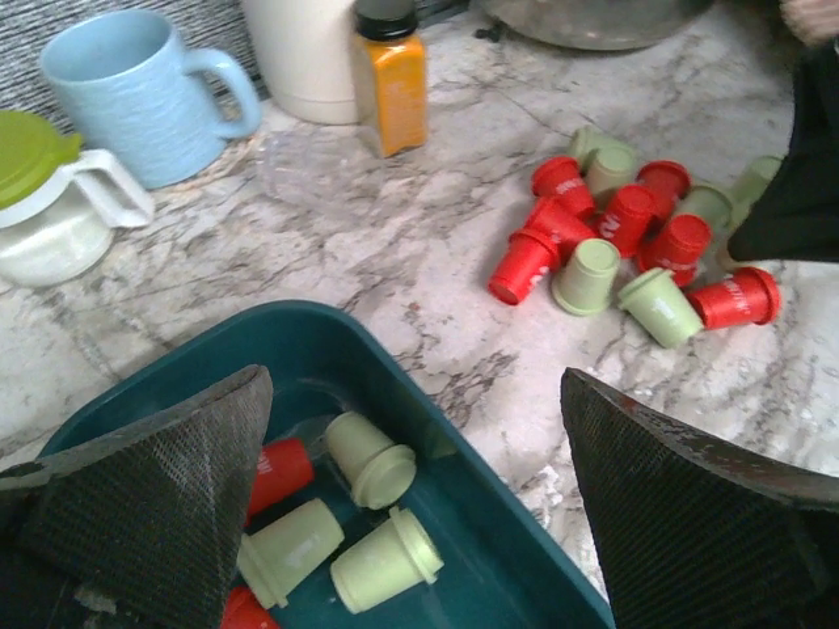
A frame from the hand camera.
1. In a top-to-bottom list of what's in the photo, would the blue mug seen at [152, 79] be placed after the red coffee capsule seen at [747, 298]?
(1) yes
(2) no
(2) no
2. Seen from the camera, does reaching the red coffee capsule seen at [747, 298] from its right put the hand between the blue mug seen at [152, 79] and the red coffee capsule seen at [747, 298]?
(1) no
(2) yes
(1) no
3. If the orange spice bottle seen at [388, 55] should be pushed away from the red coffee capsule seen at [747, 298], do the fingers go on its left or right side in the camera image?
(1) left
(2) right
(2) right
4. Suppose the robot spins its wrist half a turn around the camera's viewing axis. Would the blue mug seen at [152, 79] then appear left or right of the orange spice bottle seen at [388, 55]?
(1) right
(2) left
(1) right
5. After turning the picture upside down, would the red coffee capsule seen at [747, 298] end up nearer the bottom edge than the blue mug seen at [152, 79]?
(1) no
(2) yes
(1) no
